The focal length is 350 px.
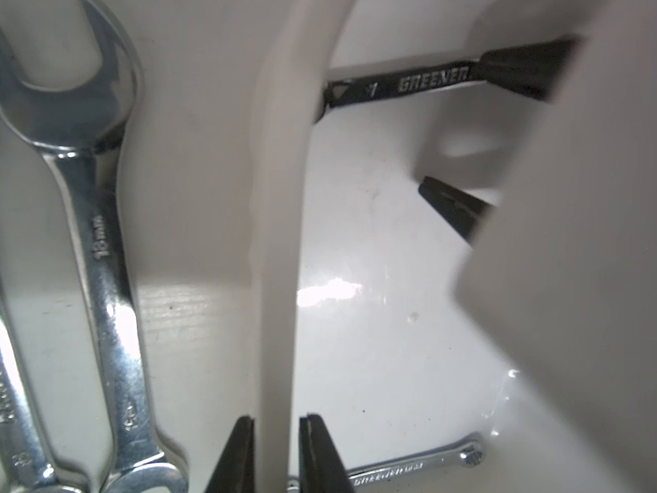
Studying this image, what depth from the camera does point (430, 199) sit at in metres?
0.125

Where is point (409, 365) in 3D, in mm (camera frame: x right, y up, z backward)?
(35, -50, -166)

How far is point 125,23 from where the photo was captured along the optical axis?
8.1 cm

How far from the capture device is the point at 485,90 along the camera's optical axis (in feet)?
0.414

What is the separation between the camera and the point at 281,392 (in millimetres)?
84

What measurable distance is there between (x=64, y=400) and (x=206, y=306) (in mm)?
56

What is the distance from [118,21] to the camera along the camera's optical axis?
0.262 feet

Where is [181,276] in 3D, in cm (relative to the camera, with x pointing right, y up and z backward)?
(-4.9, -0.9, -11.1)

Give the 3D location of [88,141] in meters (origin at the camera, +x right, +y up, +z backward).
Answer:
(-0.065, 0.026, -0.086)

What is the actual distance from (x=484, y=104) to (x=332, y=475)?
117 mm

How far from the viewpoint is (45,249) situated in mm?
92

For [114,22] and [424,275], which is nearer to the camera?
[114,22]

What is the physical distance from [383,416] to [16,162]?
0.169 m

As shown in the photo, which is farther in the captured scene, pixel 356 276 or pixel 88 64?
pixel 356 276

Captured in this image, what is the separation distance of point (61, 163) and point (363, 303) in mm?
110

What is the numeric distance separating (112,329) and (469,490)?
0.207 m

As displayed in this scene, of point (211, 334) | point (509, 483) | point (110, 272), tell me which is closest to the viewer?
point (110, 272)

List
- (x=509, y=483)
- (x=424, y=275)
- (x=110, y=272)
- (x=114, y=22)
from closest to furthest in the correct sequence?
1. (x=114, y=22)
2. (x=110, y=272)
3. (x=424, y=275)
4. (x=509, y=483)

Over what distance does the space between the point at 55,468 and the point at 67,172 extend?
0.103 m

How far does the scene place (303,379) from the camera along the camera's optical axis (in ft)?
0.483

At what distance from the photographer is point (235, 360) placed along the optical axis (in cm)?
13.2

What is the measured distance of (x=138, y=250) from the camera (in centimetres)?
10.3

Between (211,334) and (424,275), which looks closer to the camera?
(211,334)
